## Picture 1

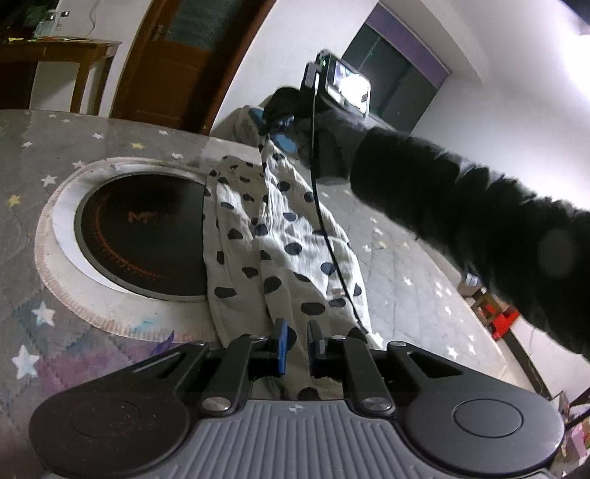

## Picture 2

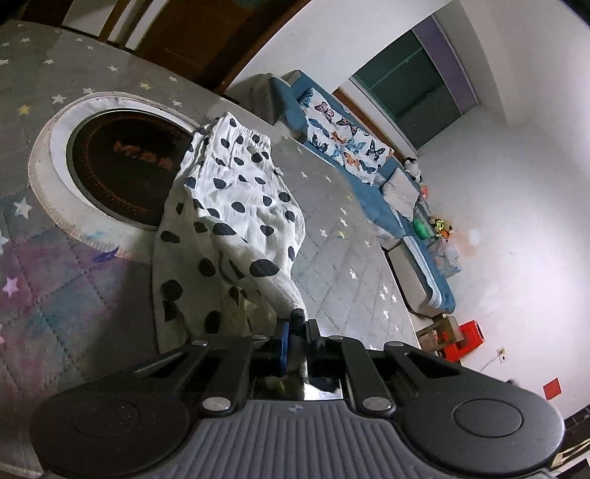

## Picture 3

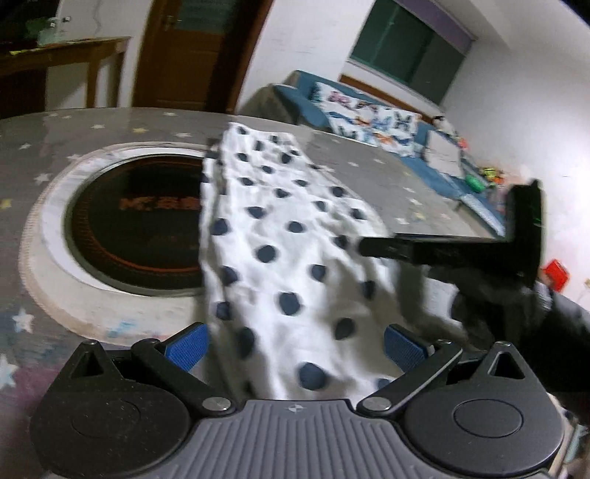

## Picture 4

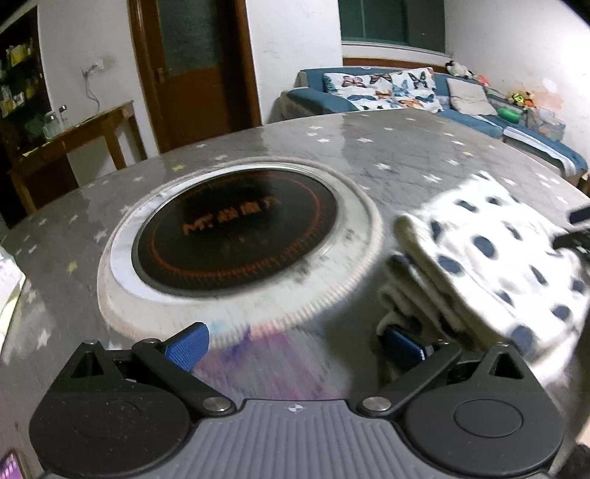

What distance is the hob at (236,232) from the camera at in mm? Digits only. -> 266
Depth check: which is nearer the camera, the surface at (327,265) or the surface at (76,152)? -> surface at (327,265)
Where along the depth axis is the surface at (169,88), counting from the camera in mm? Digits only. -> 1734
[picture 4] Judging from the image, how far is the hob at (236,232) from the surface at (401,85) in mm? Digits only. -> 2366
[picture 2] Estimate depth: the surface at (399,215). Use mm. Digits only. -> 2822
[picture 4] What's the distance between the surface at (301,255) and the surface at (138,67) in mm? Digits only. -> 2156
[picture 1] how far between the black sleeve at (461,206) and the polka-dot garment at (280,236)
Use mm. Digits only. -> 215
